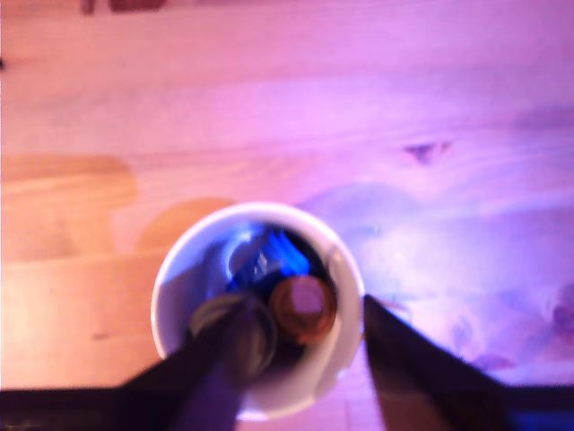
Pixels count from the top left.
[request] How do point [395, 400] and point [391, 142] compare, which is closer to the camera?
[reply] Point [395, 400]
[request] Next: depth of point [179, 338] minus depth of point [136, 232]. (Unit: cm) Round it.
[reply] Roughly -8 cm
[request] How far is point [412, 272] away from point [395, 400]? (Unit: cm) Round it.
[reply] Roughly 15 cm
